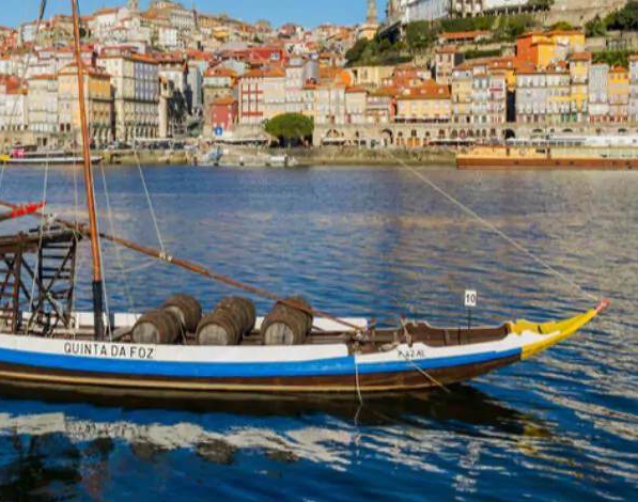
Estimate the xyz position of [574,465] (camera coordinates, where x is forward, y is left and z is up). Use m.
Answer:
(12.46, -3.21, -2.68)

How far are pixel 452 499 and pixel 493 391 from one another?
4.53m

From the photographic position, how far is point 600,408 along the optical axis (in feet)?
48.6

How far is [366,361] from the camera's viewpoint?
14686 millimetres

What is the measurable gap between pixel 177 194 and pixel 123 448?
172 feet

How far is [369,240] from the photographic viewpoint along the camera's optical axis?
118 ft

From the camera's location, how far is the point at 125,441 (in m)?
13.3

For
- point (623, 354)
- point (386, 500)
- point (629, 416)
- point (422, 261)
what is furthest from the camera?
point (422, 261)

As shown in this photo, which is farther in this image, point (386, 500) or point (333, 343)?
point (333, 343)

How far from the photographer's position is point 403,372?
14.8 metres

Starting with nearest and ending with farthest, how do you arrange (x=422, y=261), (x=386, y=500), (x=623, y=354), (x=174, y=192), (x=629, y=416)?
(x=386, y=500) < (x=629, y=416) < (x=623, y=354) < (x=422, y=261) < (x=174, y=192)

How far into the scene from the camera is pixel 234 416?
14399 millimetres

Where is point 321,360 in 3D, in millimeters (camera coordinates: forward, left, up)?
(14689, -25, -1651)

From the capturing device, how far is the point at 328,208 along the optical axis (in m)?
50.6

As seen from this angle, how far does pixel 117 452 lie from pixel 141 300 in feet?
34.9

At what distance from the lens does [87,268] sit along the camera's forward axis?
2799 cm

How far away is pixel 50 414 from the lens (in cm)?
1449

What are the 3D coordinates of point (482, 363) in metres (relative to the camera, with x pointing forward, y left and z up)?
(14.86, -2.48, -1.70)

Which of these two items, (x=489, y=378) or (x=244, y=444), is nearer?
(x=244, y=444)

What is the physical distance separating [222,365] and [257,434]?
1.47m

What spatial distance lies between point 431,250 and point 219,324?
61.2 feet

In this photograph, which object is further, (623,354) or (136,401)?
(623,354)

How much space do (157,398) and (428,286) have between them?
11.7 meters
